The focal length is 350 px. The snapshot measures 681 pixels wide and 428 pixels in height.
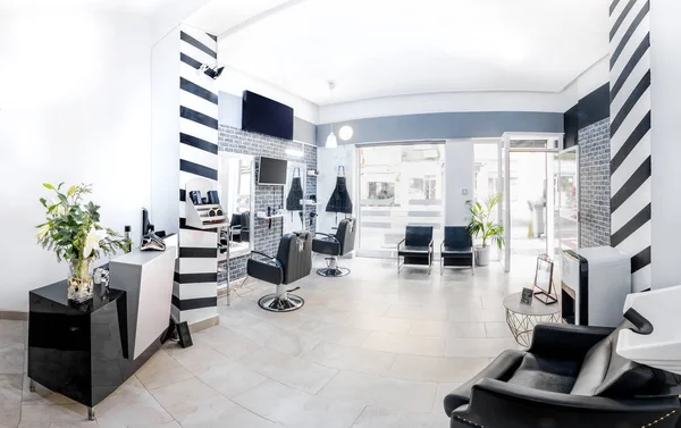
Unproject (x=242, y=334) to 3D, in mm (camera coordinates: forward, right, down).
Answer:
(3414, -967, 1184)

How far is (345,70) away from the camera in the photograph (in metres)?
5.22

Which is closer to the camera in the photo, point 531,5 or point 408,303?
point 531,5

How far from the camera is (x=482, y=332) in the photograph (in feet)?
11.4

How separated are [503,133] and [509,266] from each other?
7.78ft

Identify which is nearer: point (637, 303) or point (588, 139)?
point (637, 303)

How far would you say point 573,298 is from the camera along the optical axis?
252cm

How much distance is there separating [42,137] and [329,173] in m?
4.80

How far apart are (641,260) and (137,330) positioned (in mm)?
3492

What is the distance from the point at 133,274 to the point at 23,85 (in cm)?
232

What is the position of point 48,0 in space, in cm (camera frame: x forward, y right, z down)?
(329, -278, -203)

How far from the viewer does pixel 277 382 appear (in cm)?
257

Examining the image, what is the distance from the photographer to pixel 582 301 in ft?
7.68

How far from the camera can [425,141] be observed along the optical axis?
21.9 ft

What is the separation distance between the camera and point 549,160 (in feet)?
22.4

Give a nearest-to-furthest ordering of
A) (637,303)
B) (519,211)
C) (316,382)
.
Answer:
(637,303)
(316,382)
(519,211)

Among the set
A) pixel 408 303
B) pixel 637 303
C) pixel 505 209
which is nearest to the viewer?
pixel 637 303

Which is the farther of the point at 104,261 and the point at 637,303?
the point at 104,261

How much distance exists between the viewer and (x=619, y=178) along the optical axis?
8.09ft

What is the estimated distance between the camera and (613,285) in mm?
2307

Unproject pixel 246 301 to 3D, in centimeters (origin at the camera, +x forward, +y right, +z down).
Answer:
(440, -119, 111)

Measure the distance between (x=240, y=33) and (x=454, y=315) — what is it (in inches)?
161

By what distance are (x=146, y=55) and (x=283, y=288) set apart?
297 cm
